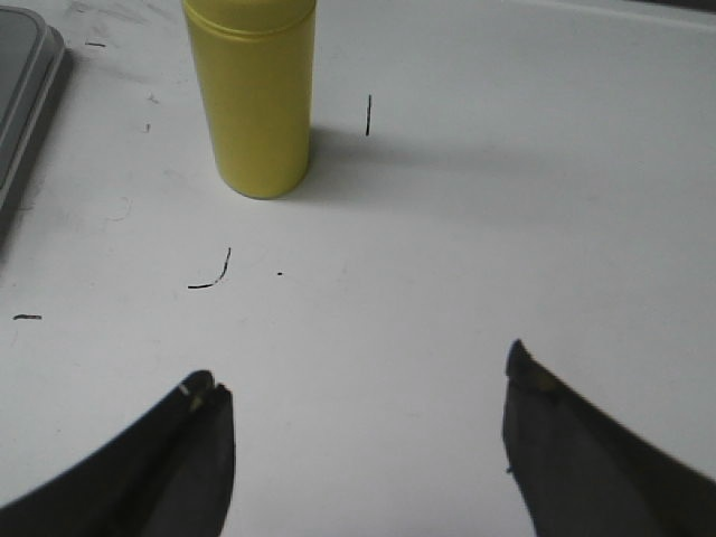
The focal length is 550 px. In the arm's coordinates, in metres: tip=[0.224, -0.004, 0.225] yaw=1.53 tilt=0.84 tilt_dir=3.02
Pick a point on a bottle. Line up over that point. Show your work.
Bottle: pixel (251, 101)
Where the gripper would land: (333, 489)
Error right in the picture ≈ -0.048 m
Error up in the picture ≈ 0.178 m
Picture right, in the arm's axes = (cos(yaw), sin(yaw)) = (cos(1.53), sin(1.53)) = (0.041, 0.999)
Picture up, in the arm's axes = (-sin(yaw), cos(yaw)) = (-0.999, 0.041)
Move = error right × picture right + error up × picture up = -0.048 × (0.041, 0.999) + 0.178 × (-0.999, 0.041) = (-0.180, -0.041) m
New position = tip + move = (0.224, -0.004) + (-0.180, -0.041) = (0.044, -0.045) m
Distance to move = √((-0.180)² + (-0.041)²) = 0.185 m
Already lined up (within 0.02 m)? 0.185 ≥ 0.02, so no
